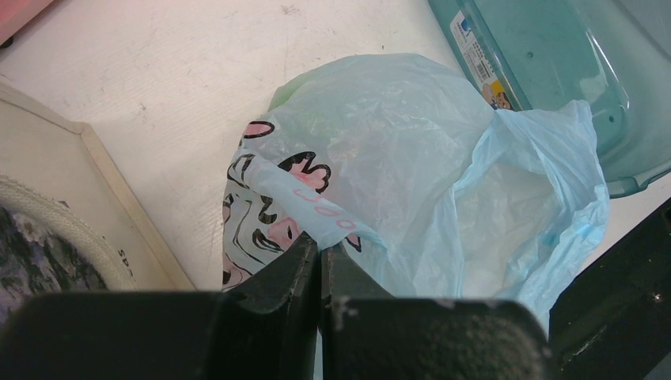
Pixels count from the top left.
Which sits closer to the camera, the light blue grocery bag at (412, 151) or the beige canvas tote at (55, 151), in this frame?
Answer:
The light blue grocery bag
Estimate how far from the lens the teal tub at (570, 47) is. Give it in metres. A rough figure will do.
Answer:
0.44 m
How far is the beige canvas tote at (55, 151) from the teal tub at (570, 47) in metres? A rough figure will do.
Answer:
0.58 m
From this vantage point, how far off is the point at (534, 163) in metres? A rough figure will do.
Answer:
0.21 m
